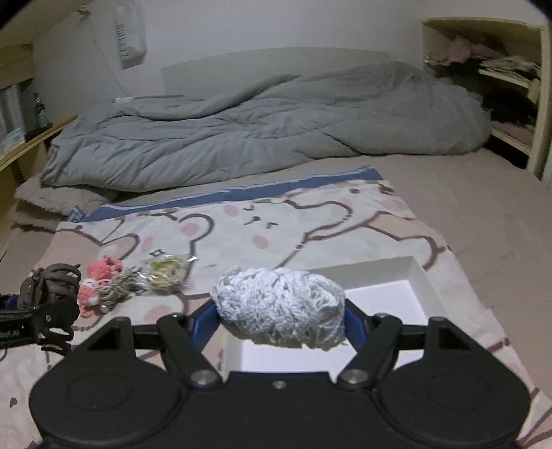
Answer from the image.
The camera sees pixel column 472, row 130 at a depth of 74.0 cm.
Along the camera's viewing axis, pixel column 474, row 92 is 84.8 cm out.
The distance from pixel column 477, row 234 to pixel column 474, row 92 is 98.5 cm.
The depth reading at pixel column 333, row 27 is 91.1 cm.
